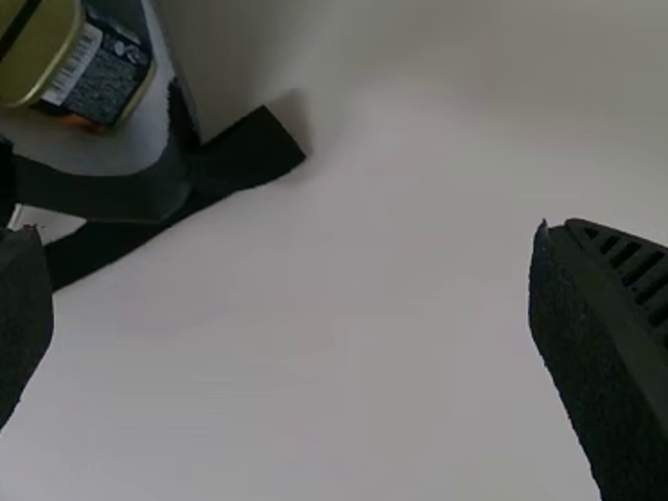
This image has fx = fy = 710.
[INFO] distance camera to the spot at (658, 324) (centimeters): 8.9
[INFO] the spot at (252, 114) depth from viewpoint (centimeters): 27.3
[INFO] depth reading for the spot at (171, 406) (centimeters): 28.8
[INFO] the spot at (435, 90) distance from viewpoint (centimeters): 24.9
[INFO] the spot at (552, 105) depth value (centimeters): 22.8
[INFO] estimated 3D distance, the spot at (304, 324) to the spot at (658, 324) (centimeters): 18.3
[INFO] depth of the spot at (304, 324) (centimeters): 26.3
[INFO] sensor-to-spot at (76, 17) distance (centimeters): 28.3
